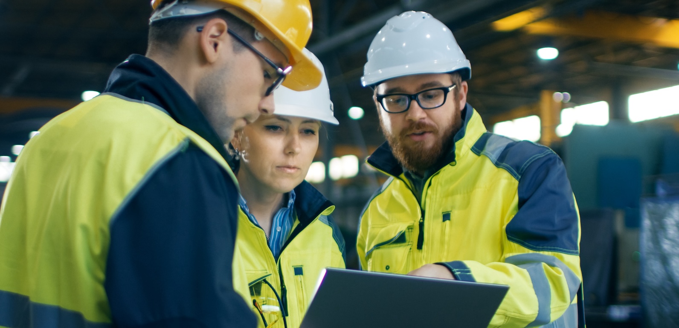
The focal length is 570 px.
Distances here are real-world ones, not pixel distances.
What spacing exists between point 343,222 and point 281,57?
16904 mm

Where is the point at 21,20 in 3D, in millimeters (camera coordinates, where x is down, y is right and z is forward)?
(-3528, -7818, 14000)

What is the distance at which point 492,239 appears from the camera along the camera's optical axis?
2004 mm

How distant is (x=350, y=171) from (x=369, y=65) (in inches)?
1031

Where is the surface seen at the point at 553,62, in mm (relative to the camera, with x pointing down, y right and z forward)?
(-2910, 6119, 16234)

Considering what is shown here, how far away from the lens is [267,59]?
1325mm

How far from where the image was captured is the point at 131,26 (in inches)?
562

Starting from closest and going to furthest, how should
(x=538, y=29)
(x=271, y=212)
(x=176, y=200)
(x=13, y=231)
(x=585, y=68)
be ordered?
(x=176, y=200), (x=13, y=231), (x=271, y=212), (x=538, y=29), (x=585, y=68)

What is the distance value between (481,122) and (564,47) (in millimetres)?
14184

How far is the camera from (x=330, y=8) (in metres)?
10.1

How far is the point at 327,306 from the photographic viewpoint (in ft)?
4.78

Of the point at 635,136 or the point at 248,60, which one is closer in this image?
the point at 248,60

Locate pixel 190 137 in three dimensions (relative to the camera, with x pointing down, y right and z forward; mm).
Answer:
(-48, -264, 1006)

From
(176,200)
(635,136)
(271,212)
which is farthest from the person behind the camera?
(635,136)

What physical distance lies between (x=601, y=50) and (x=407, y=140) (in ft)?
49.3

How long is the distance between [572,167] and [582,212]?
0.61 meters

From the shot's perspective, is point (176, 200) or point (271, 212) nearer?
point (176, 200)

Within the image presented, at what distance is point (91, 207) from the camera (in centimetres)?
98

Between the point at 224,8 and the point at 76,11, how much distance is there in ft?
46.4

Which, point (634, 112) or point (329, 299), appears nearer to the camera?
point (329, 299)

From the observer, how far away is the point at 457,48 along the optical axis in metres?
2.48

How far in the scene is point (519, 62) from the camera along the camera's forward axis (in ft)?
56.4

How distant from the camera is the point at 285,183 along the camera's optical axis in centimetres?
221
